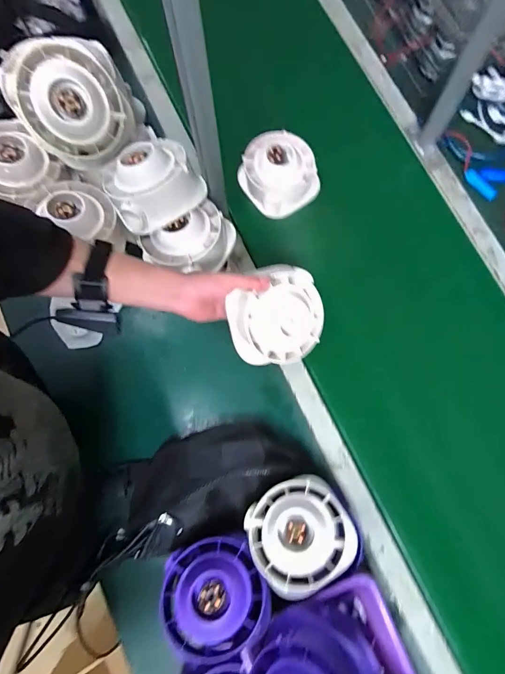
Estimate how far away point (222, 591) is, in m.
0.420
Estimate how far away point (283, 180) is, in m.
0.616
